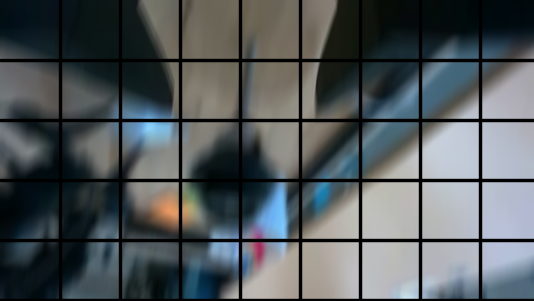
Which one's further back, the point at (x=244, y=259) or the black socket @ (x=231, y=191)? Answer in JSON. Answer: {"estimate": "point at (x=244, y=259)"}
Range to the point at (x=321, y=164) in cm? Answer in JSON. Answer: {"estimate_cm": 43.5}
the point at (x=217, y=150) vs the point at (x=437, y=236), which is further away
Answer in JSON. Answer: {"estimate": "point at (x=437, y=236)"}
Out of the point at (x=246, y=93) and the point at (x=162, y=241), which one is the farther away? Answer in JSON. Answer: {"estimate": "point at (x=162, y=241)"}
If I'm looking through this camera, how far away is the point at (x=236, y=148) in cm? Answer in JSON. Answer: {"estimate_cm": 15.5}
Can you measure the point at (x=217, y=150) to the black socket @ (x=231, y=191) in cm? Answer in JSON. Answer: {"estimate_cm": 2.8}
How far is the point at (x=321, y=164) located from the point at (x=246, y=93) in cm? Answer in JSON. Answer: {"estimate_cm": 24.7}
